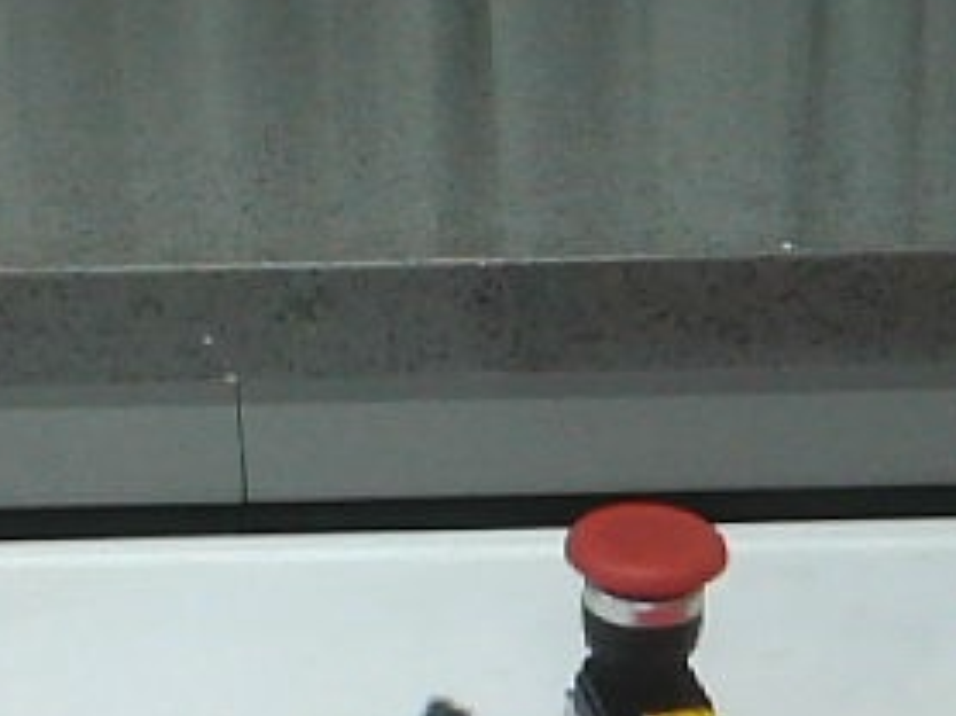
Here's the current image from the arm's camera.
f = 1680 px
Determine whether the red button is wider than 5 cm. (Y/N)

N

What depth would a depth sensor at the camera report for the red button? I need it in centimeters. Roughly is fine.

Its depth is about 39 cm.

